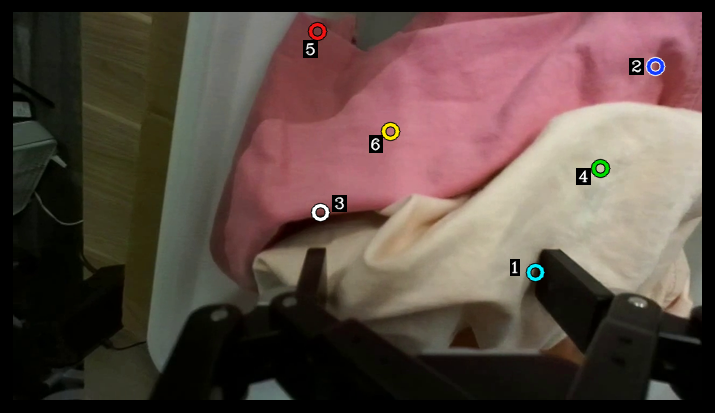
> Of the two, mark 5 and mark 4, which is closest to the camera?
Mark 4.
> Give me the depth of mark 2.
0.158 m.
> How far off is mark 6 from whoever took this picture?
0.167 m.
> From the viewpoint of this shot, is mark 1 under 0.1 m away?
No.
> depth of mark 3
0.157 m.
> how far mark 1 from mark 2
0.095 m.
